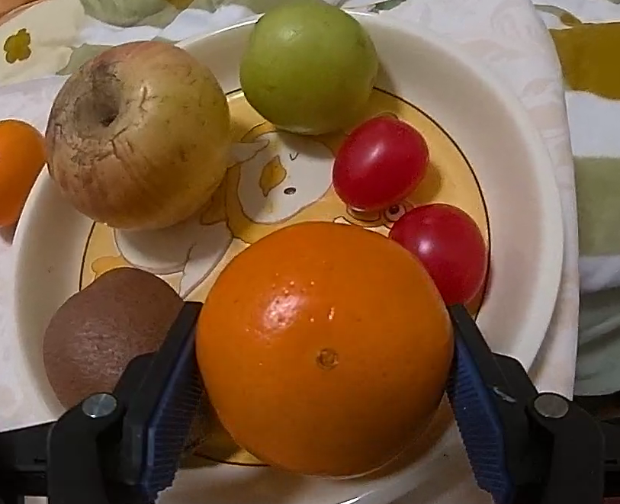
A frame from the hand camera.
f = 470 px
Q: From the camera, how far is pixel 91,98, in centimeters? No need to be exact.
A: 14
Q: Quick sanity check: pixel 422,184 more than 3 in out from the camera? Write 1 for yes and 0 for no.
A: 1
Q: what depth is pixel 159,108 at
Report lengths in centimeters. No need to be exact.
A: 14
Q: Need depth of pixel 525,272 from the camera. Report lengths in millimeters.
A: 124
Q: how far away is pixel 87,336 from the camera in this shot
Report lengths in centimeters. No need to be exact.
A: 13
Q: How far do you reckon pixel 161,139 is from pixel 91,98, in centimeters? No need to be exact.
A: 4
